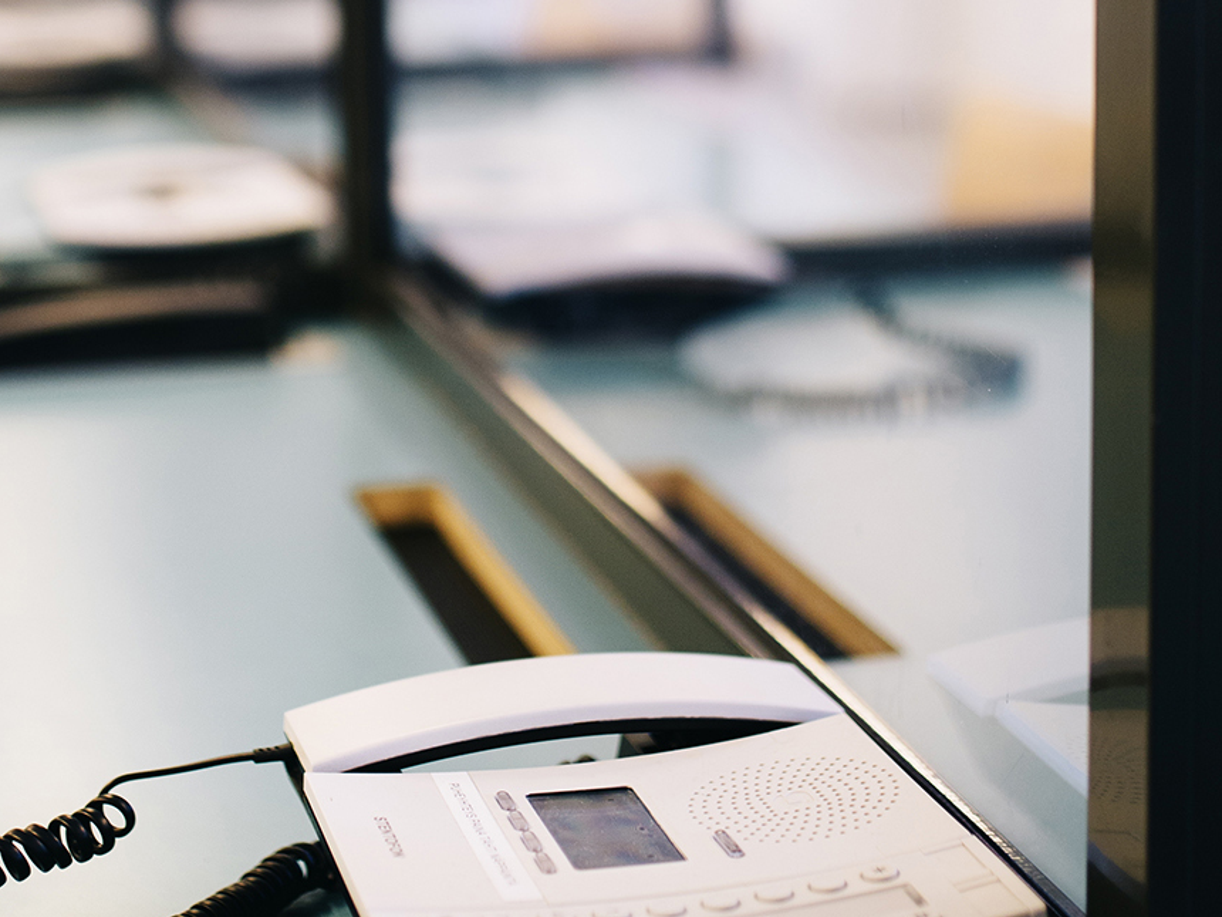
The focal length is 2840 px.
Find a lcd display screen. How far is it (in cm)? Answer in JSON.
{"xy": [604, 826], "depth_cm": 106.3}
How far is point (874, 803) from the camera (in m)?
1.071
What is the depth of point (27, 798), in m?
1.292
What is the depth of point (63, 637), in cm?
150.2
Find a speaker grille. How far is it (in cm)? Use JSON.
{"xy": [797, 798], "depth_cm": 107.9}
